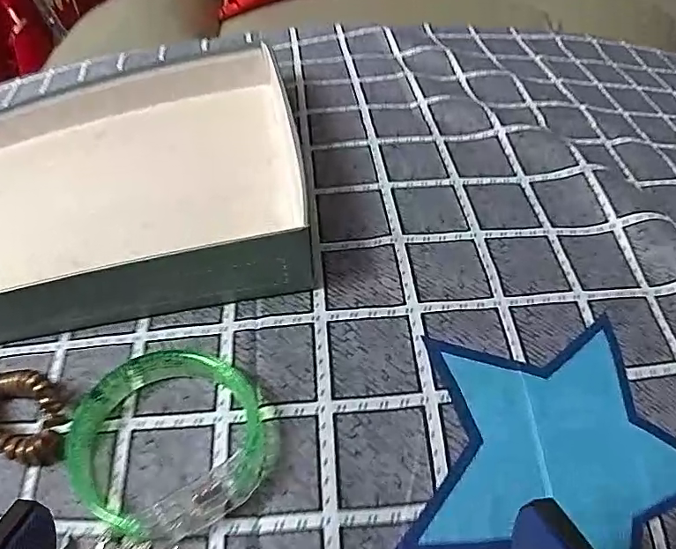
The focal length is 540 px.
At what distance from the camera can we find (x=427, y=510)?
0.17 meters

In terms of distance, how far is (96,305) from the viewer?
218mm

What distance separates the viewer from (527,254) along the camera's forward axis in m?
0.25

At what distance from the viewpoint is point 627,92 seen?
1.219 ft

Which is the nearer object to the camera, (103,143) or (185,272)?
(185,272)

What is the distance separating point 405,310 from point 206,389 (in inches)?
3.46

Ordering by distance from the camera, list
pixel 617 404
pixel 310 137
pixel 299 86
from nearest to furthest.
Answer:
pixel 617 404, pixel 310 137, pixel 299 86

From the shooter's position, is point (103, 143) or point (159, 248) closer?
point (159, 248)

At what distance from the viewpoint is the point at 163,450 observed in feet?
0.61

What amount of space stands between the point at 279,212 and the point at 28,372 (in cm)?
14.2

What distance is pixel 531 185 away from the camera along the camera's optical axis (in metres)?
0.28

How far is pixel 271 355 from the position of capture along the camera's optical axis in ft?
0.70

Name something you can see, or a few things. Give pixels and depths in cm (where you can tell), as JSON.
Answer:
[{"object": "green bangle", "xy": [168, 441]}, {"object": "bronze coil tie", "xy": [12, 415]}, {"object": "tray", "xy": [68, 300], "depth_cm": 21.2}, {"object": "blue star", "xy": [553, 447], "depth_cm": 18.0}]

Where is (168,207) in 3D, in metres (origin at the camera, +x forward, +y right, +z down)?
(0.279, -0.089, -0.037)

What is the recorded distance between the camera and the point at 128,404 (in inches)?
7.88

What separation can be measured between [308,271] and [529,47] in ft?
1.08

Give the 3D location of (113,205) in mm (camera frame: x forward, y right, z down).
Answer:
(286, -125, -41)

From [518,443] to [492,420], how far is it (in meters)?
0.01
